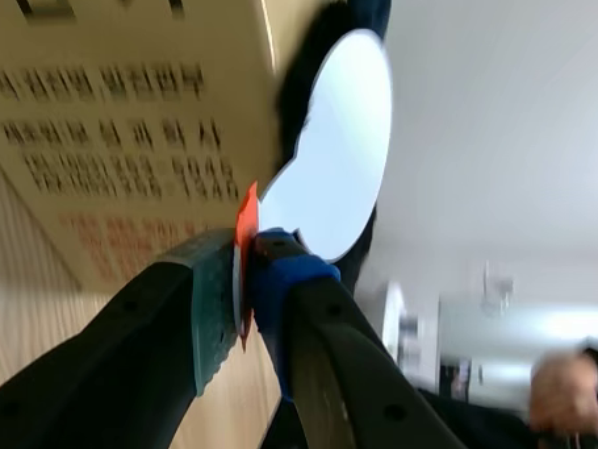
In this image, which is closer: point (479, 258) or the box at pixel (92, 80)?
The box at pixel (92, 80)
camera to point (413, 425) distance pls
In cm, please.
6.4 centimeters
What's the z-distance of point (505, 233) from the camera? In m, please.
2.224 meters
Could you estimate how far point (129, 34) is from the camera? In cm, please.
12.3 centimeters
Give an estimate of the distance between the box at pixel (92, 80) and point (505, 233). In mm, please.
2294 millimeters
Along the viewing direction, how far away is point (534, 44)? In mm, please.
1227 millimeters
